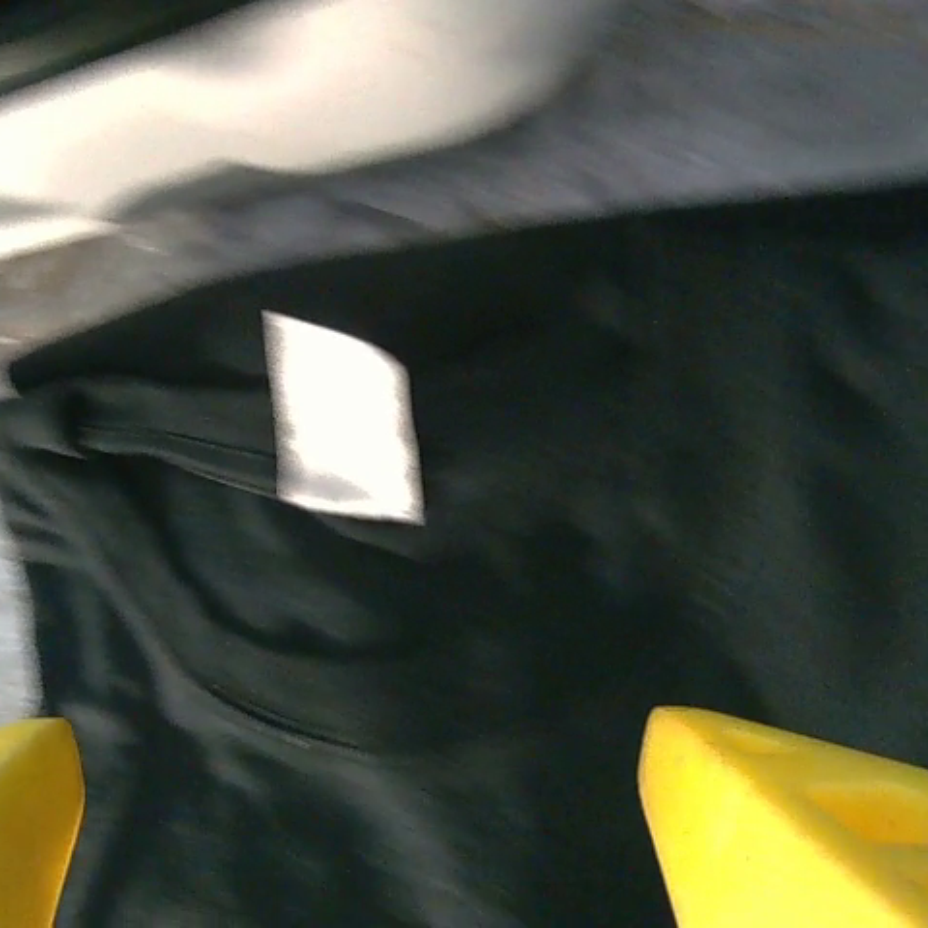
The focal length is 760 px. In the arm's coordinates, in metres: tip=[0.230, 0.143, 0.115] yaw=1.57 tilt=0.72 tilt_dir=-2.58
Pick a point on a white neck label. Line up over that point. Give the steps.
White neck label: pixel (345, 416)
Spot straight below the gripper: (511, 674)
Offset right in the image ≈ -0.034 m
Offset up in the image ≈ 0.059 m
Image right, in the arm's axes = (cos(yaw), sin(yaw)) = (cos(1.57), sin(1.57)) = (0.001, 1.000)
Image up, in the arm's axes = (-sin(yaw), cos(yaw)) = (-1.000, 0.001)
Move = offset right · image right + offset up · image up = -0.034 · (0.001, 1.000) + 0.059 · (-1.000, 0.001) = (-0.059, -0.034) m
New position = tip + move = (0.230, 0.143) + (-0.059, -0.034) = (0.171, 0.109) m
Length of the move = √((-0.059)² + (-0.034)²) = 0.068 m
Lined up to begin with (within 0.02 m)? 0.068 ≥ 0.02, so no
